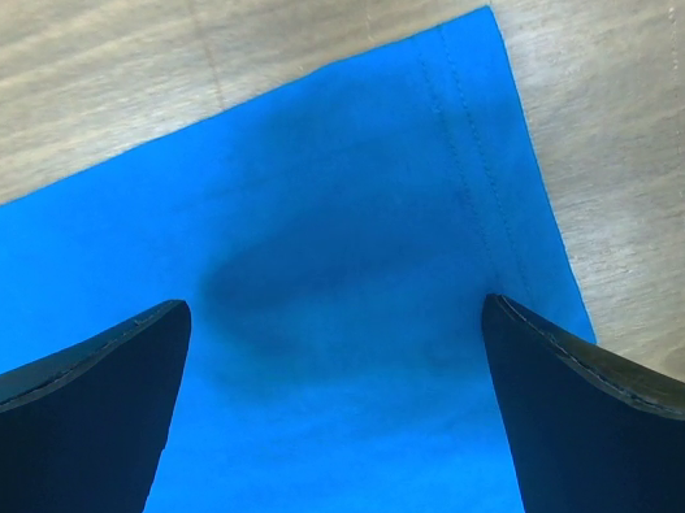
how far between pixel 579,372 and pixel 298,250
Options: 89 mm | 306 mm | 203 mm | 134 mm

89 mm

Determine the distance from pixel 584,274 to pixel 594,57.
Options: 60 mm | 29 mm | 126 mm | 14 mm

60 mm

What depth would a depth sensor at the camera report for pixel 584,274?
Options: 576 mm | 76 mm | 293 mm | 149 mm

149 mm

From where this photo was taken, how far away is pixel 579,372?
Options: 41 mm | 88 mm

88 mm

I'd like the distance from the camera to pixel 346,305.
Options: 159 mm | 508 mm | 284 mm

159 mm

